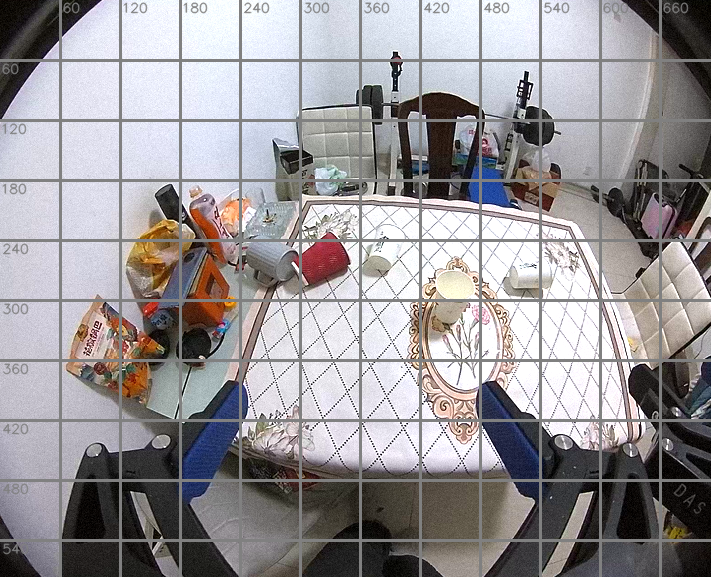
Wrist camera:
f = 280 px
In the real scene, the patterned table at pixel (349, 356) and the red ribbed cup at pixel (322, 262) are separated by 20.3 centimeters, point to point.
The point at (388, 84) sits 181.2 centimeters from the camera.
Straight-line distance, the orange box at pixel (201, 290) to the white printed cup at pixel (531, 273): 70.0 centimeters.
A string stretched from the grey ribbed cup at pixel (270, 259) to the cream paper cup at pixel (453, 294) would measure 38.1 centimeters.
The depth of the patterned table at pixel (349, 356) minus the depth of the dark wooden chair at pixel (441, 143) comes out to -67.1 centimeters.
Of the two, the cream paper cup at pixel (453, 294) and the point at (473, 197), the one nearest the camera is the cream paper cup at pixel (453, 294).
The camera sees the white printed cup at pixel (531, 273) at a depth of 52.3 centimeters.
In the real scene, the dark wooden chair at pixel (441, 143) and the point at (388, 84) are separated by 116.0 centimeters, point to point.
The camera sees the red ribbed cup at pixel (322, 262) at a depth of 57.9 centimeters.
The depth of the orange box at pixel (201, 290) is 50.5 centimeters.
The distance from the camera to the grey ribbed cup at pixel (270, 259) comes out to 58.1 centimeters.
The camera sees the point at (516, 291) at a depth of 56.1 centimeters.
